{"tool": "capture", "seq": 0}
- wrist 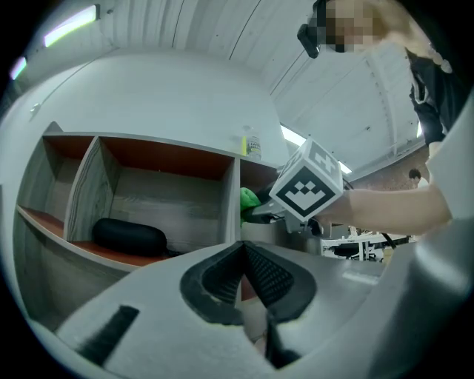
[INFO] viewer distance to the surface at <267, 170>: 0.28 meters
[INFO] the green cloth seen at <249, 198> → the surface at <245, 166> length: 0.08 meters
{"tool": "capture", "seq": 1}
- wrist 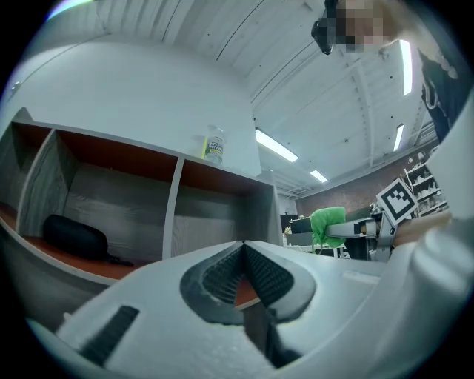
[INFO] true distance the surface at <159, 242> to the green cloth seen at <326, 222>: 0.38 meters
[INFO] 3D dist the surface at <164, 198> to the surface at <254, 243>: 0.26 meters
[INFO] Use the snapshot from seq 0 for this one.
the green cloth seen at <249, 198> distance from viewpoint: 0.23 meters
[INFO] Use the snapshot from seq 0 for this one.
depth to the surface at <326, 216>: 0.14 meters
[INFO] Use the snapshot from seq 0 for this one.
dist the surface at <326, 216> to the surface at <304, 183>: 0.08 meters
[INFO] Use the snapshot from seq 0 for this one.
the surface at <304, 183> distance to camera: 0.11 meters
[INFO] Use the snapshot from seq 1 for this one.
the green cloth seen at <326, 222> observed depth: 0.20 meters
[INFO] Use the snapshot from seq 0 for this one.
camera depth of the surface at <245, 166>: 0.26 meters
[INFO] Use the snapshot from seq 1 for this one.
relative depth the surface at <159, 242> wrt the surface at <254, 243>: 0.11 meters
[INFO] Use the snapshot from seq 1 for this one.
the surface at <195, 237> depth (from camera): 0.27 meters
